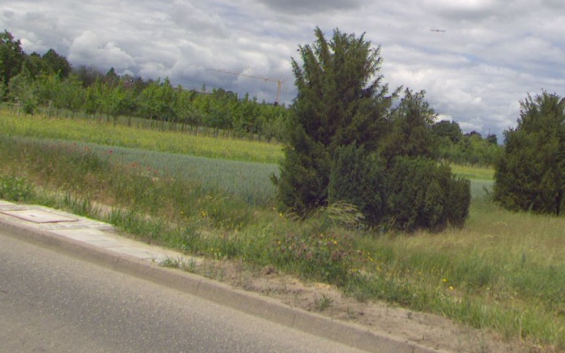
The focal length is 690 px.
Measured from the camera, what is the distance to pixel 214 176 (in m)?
22.8

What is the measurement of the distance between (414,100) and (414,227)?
17.0ft

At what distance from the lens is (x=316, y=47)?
19025 mm

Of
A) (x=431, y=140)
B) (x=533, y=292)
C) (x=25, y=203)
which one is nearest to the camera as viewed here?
(x=25, y=203)

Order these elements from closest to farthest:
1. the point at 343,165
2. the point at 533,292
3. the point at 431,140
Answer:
the point at 533,292
the point at 343,165
the point at 431,140

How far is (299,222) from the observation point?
18.9 metres

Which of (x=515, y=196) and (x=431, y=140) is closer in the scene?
(x=431, y=140)

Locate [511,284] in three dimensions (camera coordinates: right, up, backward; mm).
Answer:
(4309, -1953, -12685)

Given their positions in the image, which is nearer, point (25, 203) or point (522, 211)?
point (25, 203)

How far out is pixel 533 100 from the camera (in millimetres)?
31489

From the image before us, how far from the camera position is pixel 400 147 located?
72.1 ft

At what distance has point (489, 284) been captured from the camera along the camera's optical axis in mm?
12486

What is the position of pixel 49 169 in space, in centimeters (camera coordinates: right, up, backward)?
(-641, 22, -2032)

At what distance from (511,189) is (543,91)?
18.8 ft

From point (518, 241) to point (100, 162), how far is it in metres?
11.9

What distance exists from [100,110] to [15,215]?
7487 cm

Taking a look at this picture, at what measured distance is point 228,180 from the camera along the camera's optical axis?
22633mm

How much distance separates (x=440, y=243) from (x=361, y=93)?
4.84 meters

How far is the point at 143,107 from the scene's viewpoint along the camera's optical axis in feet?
252

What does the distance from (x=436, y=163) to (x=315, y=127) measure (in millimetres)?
3615

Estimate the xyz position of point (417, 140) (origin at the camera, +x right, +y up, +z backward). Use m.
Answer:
(4.40, 1.12, -21.95)

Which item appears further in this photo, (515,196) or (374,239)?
(515,196)

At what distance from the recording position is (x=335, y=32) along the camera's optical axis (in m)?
19.2
